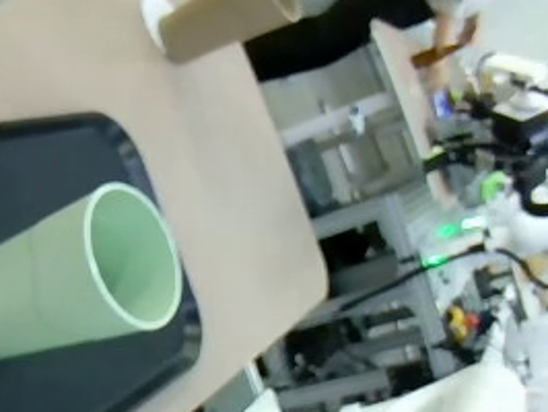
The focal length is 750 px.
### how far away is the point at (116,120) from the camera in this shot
0.753 meters

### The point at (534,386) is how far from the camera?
2.328 meters

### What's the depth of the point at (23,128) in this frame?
0.600 meters

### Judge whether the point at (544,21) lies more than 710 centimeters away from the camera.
nope

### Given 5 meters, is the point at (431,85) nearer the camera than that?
yep

